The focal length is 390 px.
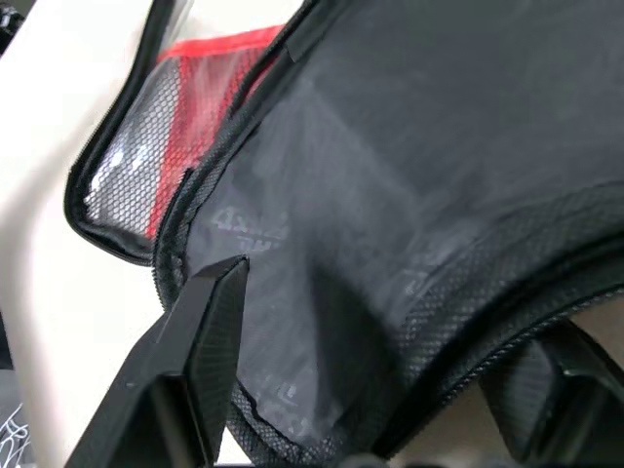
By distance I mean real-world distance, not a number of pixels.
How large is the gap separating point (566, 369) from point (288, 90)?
0.122 metres

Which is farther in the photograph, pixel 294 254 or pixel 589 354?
pixel 294 254

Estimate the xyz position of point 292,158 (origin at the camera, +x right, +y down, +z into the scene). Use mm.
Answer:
(-5, -26, 130)

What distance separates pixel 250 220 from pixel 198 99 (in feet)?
0.299

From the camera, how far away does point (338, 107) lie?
120mm

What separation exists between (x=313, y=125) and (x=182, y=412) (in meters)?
0.094

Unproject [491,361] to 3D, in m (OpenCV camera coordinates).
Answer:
(0.033, 0.023, 0.069)

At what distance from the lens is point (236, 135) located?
0.151m

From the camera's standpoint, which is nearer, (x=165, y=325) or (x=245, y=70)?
(x=165, y=325)

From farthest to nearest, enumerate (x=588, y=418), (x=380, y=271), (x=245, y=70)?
(x=245, y=70), (x=380, y=271), (x=588, y=418)

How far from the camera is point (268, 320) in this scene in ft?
0.373

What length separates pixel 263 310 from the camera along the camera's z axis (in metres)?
0.116

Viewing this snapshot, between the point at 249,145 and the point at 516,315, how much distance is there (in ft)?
0.362

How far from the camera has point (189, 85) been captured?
19.5 centimetres

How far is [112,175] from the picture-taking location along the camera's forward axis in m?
0.200

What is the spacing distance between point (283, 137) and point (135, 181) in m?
0.097

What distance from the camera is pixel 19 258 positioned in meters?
0.249

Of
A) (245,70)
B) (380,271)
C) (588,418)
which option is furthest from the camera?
(245,70)

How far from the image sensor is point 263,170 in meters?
0.138

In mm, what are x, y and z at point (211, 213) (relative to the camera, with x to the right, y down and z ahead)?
(-36, -8, 146)

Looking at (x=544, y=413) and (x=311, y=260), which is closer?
(x=544, y=413)

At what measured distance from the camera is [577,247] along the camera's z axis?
0.063 metres

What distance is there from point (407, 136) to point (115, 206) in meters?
0.156
